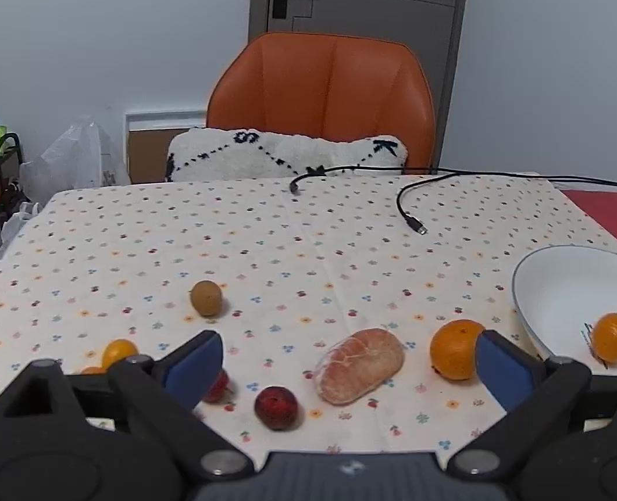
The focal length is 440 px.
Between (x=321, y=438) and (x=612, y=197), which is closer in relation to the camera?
(x=321, y=438)

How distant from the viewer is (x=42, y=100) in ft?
4.78

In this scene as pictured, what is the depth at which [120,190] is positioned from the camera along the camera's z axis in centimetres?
50.4

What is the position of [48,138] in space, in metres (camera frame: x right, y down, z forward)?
(-1.108, -0.455, 1.545)

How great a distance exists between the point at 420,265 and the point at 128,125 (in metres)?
1.52

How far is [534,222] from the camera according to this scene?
0.49 metres

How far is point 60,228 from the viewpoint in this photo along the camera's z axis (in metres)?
0.42

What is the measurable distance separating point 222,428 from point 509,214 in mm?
421

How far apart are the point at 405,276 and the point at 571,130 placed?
1049mm

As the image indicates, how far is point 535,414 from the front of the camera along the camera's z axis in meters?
0.07

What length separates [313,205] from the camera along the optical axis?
49.2 cm

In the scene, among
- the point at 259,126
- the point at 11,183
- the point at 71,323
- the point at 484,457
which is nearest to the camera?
the point at 484,457

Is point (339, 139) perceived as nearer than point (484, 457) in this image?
No

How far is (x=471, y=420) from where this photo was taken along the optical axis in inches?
9.68

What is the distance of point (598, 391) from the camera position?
0.257 feet

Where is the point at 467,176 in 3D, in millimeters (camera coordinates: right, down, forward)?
(232, -108, 597)

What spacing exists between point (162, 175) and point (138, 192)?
1.20 m

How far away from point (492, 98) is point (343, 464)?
65.42 inches

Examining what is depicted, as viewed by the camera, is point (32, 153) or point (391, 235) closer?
point (391, 235)

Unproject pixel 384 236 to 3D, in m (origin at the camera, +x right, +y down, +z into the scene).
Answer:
(0.077, -0.014, 0.439)

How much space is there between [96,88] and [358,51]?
1.16 meters

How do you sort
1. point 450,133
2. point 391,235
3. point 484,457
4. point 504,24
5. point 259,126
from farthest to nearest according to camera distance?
point 450,133 → point 504,24 → point 259,126 → point 391,235 → point 484,457

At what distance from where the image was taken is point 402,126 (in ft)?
2.72
